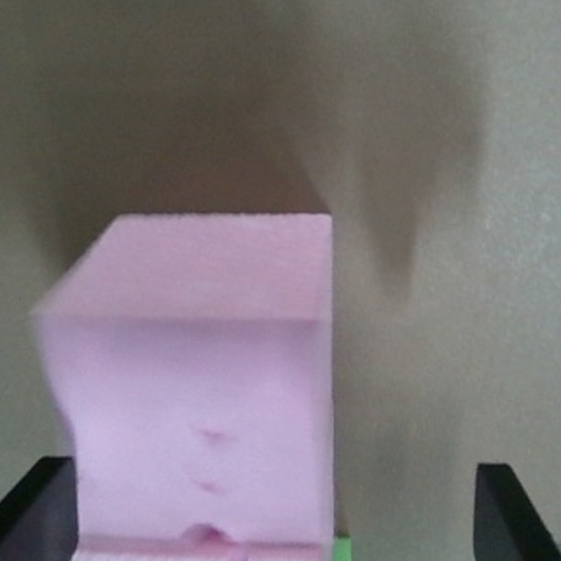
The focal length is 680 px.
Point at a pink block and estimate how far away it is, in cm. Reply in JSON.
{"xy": [184, 334], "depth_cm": 13.1}
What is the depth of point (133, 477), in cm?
14.7
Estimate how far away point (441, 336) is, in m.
0.20
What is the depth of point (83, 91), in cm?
17.2
